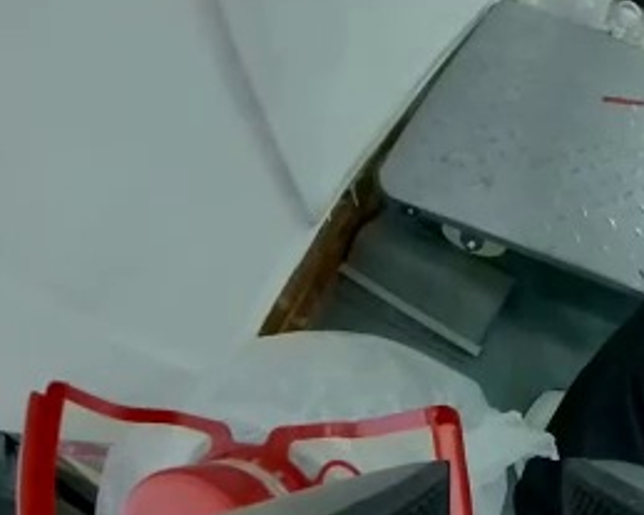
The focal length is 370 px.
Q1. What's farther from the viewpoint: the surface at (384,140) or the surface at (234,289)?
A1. The surface at (384,140)

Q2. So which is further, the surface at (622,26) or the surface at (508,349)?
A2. The surface at (622,26)

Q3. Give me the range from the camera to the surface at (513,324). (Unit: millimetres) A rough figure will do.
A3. 596mm

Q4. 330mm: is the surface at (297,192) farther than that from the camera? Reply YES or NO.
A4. YES

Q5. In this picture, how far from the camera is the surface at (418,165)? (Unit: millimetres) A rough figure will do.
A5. 576mm

